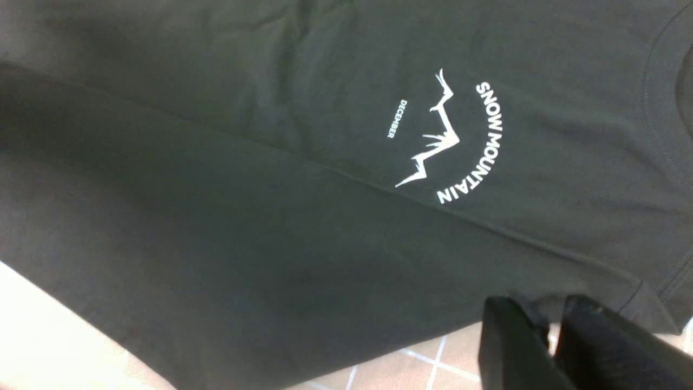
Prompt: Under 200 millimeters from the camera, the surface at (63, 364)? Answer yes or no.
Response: no

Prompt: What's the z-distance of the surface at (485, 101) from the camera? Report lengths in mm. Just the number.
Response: 325

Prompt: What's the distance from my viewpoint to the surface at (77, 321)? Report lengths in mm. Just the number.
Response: 336

